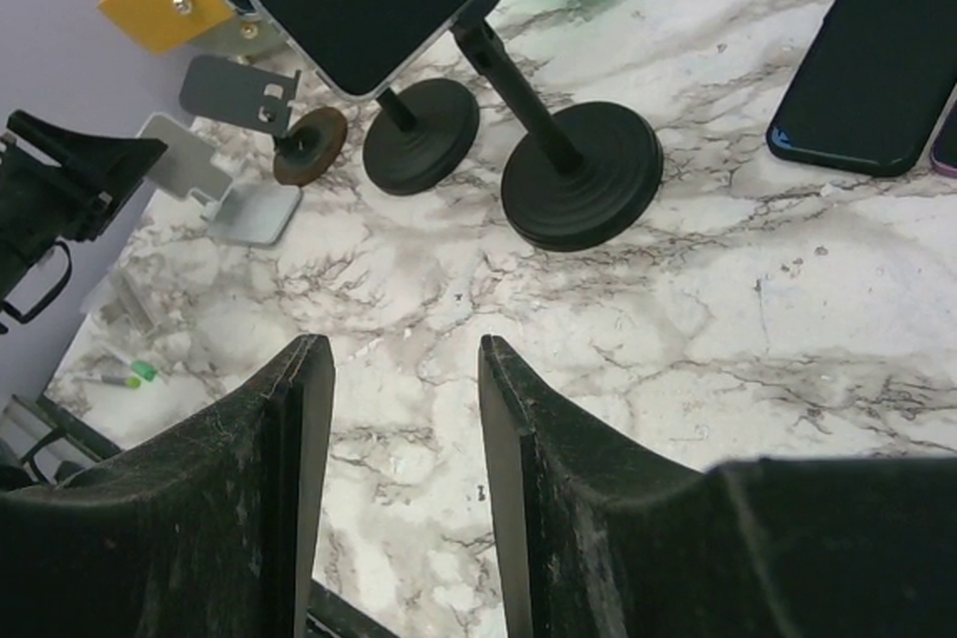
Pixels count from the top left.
Q1. Is the gripper going to be short of the black stand at [583, 172] even after moving 0.4m in the direction it points?
Options: No | Yes
A1. No

Q2. Operator check: the black stand at [583, 172] left or right of TCP?
Options: right | left
A2. right

Q3. How much approach distance remains between the fingertips and the dark phone at [874, 84]?
Options: 0.144m | 0.344m | 0.532m | 0.222m
A3. 0.222m

Q4. Would a move to the left bring the gripper in line with the dark phone at [874, 84]?
Options: Yes | No
A4. No

